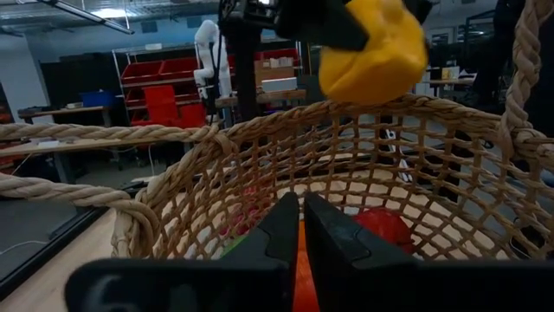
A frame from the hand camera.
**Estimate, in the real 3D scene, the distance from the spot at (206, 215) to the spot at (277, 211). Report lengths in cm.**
12.7cm

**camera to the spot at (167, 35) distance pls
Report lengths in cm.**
466.0cm

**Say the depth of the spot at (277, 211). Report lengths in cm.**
8.5cm

